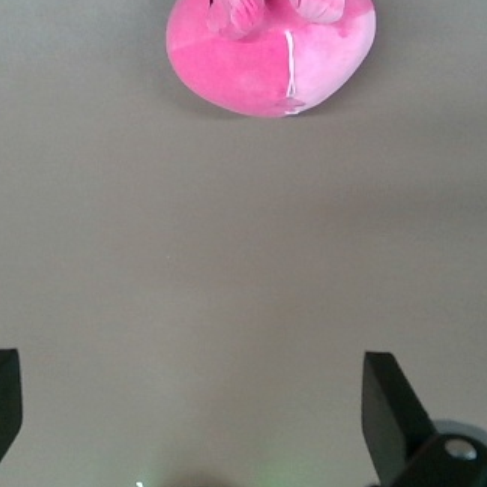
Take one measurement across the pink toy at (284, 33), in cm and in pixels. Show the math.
Real size ≈ 18.5 cm
Edges: (167, 33), (373, 33)
Size in the image = 373 − 167 = 206 px
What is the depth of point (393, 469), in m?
0.13
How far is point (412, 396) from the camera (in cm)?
12.5
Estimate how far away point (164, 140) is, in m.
0.63
